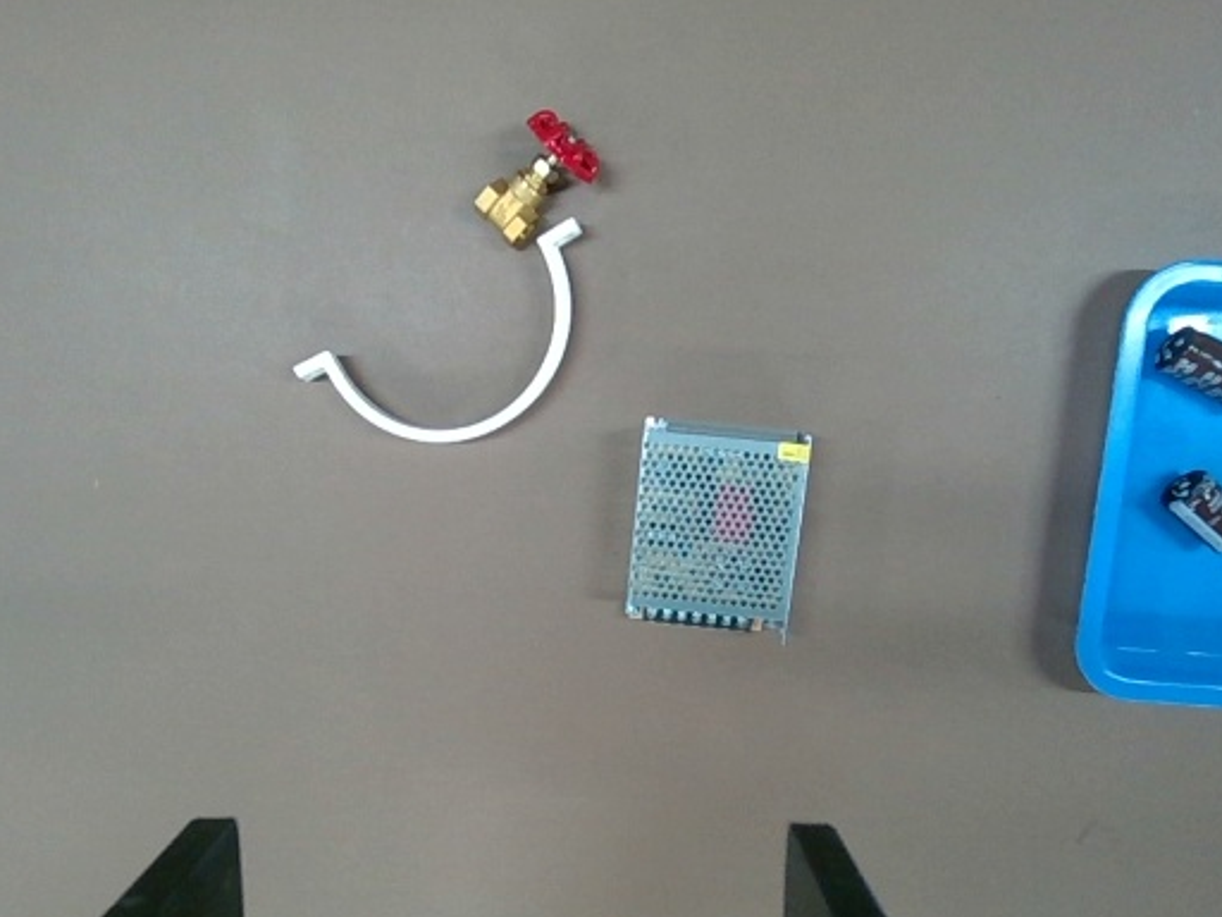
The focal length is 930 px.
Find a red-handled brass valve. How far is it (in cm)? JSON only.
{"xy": [511, 201], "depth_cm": 55.2}
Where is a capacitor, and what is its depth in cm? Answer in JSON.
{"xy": [1208, 364], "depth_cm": 52.3}
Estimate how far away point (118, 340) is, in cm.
60.6
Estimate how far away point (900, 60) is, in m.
0.546
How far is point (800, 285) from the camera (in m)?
0.571
